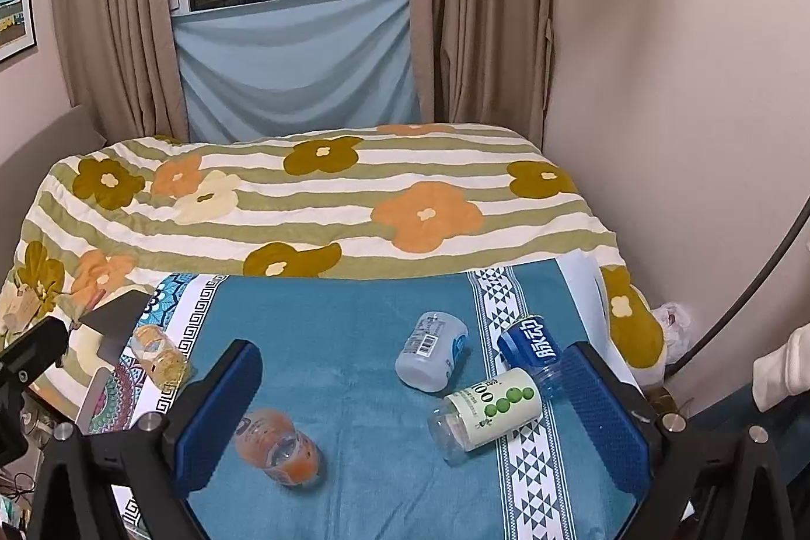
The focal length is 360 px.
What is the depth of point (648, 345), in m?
0.556
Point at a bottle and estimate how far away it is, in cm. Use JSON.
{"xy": [425, 365], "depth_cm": 34.8}
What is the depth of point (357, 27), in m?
1.316
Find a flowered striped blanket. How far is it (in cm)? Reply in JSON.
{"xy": [405, 199], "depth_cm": 98.5}
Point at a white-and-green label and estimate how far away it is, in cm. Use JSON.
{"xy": [496, 407], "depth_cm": 30.3}
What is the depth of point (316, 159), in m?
1.138
